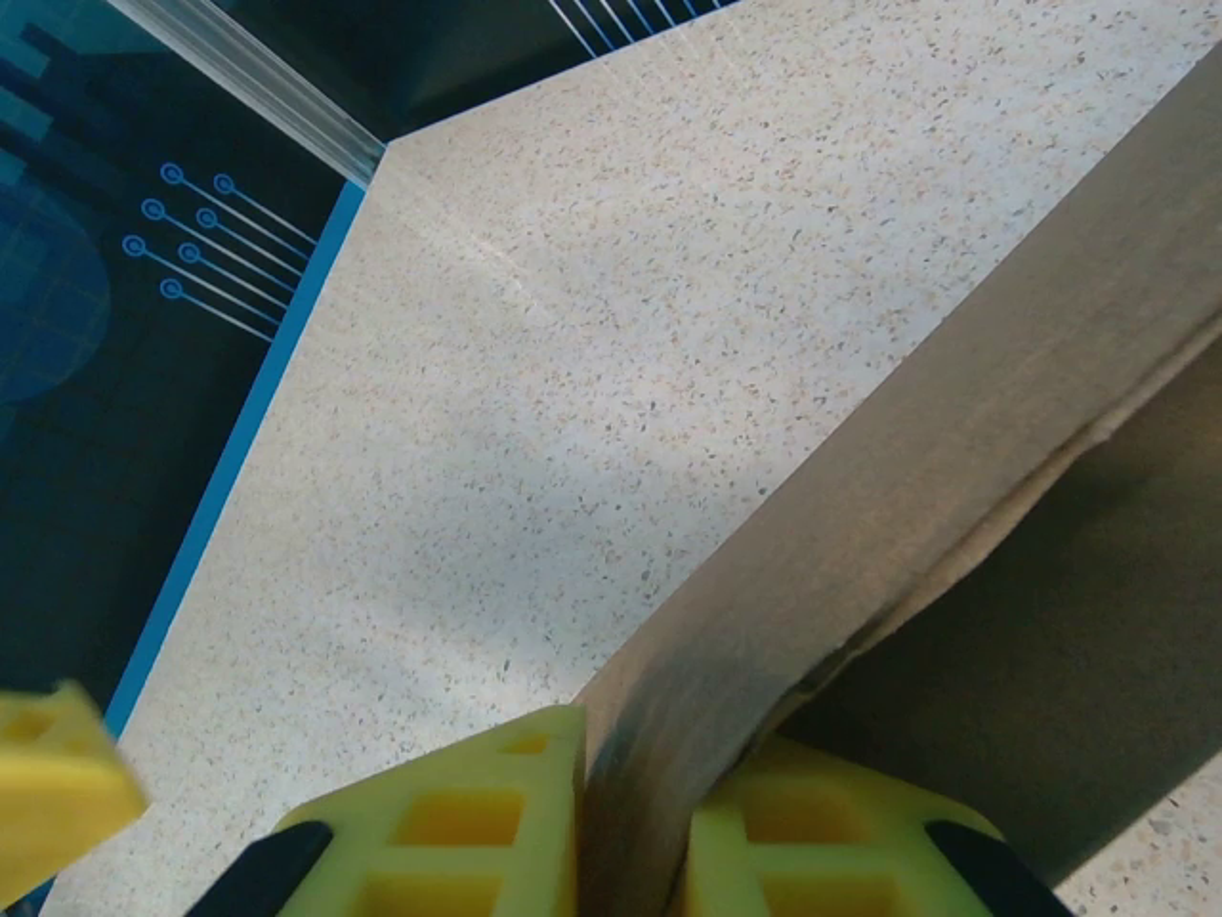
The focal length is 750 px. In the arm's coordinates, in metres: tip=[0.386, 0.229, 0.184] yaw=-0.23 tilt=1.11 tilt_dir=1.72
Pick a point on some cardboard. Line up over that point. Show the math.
Cardboard: at (1100, 306)
Spot straight below the gripper: (979, 827)
Gap right in the image: about 0.062 m
Gap up in the image: about 0.027 m
Image right, in the arm's axes = (cos(yaw), sin(yaw)) = (cos(-0.23), sin(-0.23)) = (0.974, -0.228)
Image up, in the arm's axes = (-sin(yaw), cos(yaw)) = (0.228, 0.974)
Move = gap right * image right + gap up * image up = 0.062 * (0.974, -0.228) + 0.027 * (0.228, 0.974) = (0.067, 0.012) m
New position = tip + move = (0.386, 0.229) + (0.067, 0.012) = (0.453, 0.241) m
Length of the move = sqrt(0.067^2 + 0.012^2) = 0.068 m
Lined up to begin with (within 0.02 m)? 0.068 >= 0.02, so no
